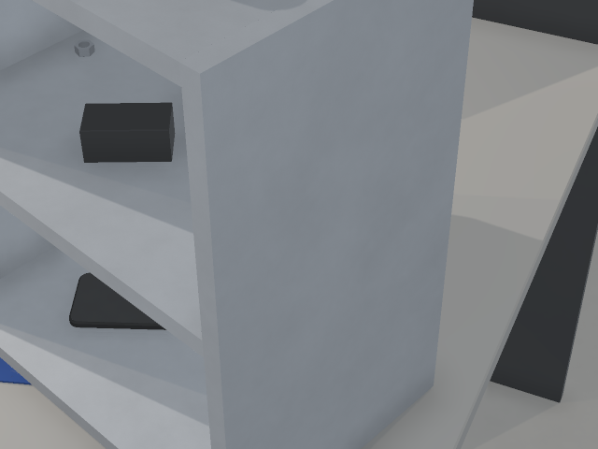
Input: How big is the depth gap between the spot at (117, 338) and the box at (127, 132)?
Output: 186mm
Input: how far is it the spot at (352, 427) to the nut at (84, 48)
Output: 425mm
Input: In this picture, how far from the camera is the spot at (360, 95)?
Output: 804mm
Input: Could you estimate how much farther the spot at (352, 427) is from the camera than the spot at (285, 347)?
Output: 152mm
